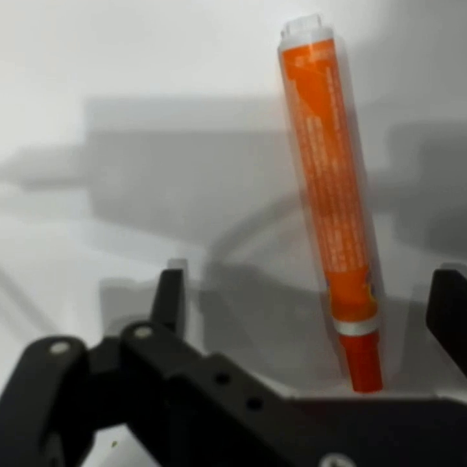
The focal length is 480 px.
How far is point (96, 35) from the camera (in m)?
0.155
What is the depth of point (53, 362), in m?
0.103
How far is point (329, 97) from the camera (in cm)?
14.6
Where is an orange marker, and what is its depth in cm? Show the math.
Pixel: (332, 181)
Edges: (308, 210), (362, 200)
Size in the image = √((362 - 308)² + (210 - 200)²) = 55 px
Physical size ≈ 1.8 cm
Distance from the camera = focal length × physical size / size in the image = 480 × 1.8 / 55 = 15.7 cm
